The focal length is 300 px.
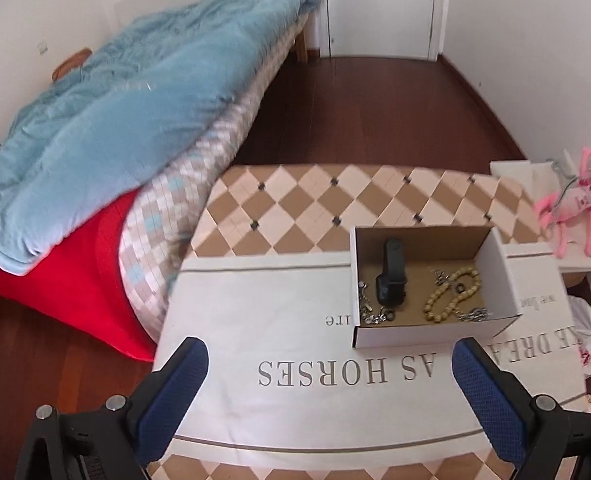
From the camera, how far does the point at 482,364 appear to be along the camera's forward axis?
0.080 m

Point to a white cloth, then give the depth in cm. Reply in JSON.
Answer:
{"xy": [277, 312], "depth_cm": 35.9}

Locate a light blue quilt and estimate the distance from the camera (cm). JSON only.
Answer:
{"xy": [122, 118], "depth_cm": 42.7}

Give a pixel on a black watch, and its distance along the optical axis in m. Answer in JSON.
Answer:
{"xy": [391, 280], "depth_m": 0.311}

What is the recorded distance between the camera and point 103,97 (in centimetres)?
45.8

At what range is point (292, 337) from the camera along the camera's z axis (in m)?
0.337

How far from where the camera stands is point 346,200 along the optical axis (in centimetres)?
45.4

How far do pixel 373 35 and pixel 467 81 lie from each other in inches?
32.74

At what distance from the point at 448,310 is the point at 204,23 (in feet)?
5.493

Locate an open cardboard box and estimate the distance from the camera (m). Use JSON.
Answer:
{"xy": [428, 287], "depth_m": 0.347}

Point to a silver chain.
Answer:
(373, 318)

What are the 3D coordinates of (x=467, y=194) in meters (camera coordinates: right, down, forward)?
(0.284, -0.079, 0.434)

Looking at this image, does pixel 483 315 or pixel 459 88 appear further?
pixel 459 88

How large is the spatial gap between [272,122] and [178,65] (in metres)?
0.978

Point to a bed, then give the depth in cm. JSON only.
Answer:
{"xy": [190, 176], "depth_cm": 53.2}

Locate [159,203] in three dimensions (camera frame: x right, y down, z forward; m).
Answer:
(-0.233, -0.062, 0.469)

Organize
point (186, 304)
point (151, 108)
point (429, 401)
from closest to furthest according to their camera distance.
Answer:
1. point (429, 401)
2. point (186, 304)
3. point (151, 108)

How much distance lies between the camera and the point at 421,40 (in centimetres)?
179.9

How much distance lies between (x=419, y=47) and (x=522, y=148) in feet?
4.591

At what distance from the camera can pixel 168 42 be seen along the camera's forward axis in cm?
103.9

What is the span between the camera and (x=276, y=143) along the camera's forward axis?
1.345 metres

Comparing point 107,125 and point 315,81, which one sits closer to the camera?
point 107,125

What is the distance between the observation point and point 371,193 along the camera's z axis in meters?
0.457
